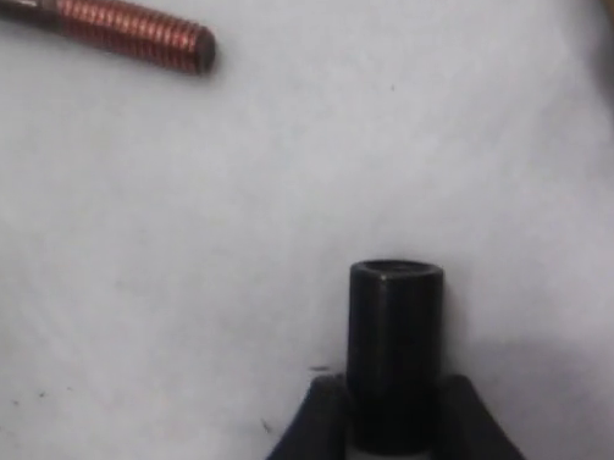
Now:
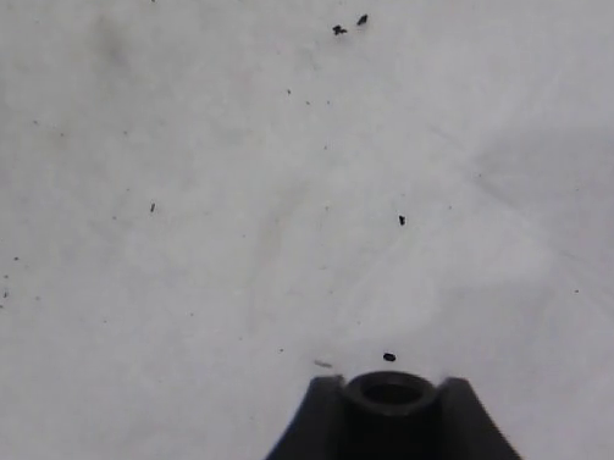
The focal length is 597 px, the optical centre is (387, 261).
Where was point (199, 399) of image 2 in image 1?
out of view
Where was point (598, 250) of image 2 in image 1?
out of view
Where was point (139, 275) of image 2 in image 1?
out of view
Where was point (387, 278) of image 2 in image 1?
out of view
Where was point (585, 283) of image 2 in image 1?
out of view
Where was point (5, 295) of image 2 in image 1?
out of view
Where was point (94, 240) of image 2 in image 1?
out of view
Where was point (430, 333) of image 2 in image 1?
out of view
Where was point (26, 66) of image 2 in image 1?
out of view
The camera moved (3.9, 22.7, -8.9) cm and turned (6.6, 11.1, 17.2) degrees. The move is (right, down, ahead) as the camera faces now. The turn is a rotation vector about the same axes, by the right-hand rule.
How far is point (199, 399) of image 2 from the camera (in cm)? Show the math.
In image 1: out of view, so can't triangulate
Estimated depth: about 21.0 cm
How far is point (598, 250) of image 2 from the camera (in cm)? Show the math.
In image 1: out of view, so can't triangulate
Estimated depth: about 23.4 cm
